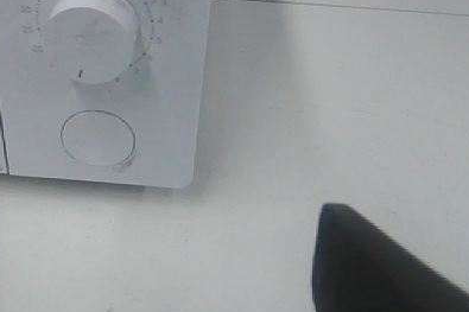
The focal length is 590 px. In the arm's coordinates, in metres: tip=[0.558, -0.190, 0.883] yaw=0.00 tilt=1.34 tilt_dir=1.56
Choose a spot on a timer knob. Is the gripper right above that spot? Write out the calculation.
Timer knob: at (93, 26)
Going straight down, the gripper lands: below the picture
Offset right in the picture ~ -0.023 m
Offset up in the picture ~ 0.119 m
Picture right, in the arm's axes = (cos(yaw), sin(yaw)) = (cos(0.00), sin(0.00)) = (1.000, 0.000)
Picture up, in the arm's axes = (-sin(yaw), cos(yaw)) = (0.000, 1.000)
Move = offset right * picture right + offset up * picture up = -0.023 * (1.000, 0.000) + 0.119 * (0.000, 1.000) = (-0.023, 0.119) m
New position = tip + move = (0.558, -0.190) + (-0.023, 0.119) = (0.535, -0.071) m
Length of the move = sqrt((-0.023)**2 + 0.119**2) = 0.121 m
Lined up (within 0.02 m)? 0.121 >= 0.02, so no
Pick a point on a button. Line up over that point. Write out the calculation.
Button: at (99, 138)
Going straight down, the gripper lands: below the picture
Offset right in the picture ~ -0.022 m
Offset up in the picture ~ 0.136 m
Picture right, in the arm's axes = (cos(yaw), sin(yaw)) = (cos(0.00), sin(0.00)) = (1.000, 0.000)
Picture up, in the arm's axes = (-sin(yaw), cos(yaw)) = (0.000, 1.000)
Move = offset right * picture right + offset up * picture up = -0.022 * (1.000, 0.000) + 0.136 * (0.000, 1.000) = (-0.022, 0.136) m
New position = tip + move = (0.558, -0.190) + (-0.022, 0.136) = (0.536, -0.054) m
Length of the move = sqrt((-0.022)**2 + 0.136**2) = 0.138 m
Lined up to begin with (within 0.02 m)? 0.138 >= 0.02, so no
